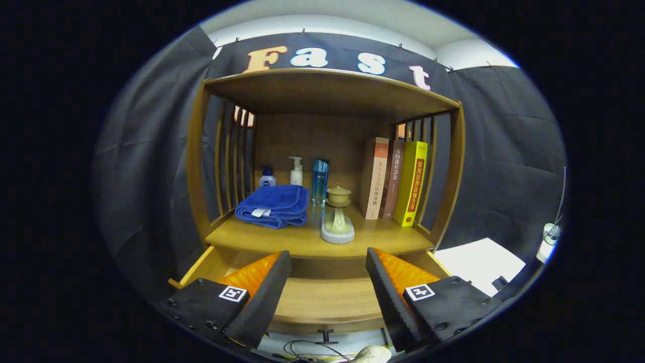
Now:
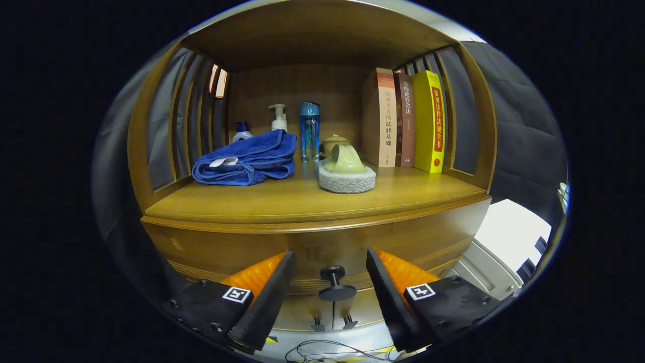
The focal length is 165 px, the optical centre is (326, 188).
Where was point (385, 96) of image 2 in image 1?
[378, 166]
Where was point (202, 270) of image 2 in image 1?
hidden
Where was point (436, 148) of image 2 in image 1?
[409, 209]
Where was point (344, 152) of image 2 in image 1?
[338, 217]
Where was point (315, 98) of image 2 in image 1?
[326, 151]
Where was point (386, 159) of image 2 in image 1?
[371, 213]
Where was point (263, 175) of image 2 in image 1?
[287, 223]
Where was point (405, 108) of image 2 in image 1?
[393, 175]
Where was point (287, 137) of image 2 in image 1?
[303, 193]
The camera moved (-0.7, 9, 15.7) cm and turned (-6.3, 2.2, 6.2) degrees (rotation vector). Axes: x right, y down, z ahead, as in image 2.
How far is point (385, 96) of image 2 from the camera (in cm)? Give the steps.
In image 1: (378, 166)
Lens distortion: too large to triangulate
Estimated depth ≈ 28.7 cm
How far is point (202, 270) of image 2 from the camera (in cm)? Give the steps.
In image 1: hidden, so can't triangulate
Estimated depth ≈ 14.1 cm
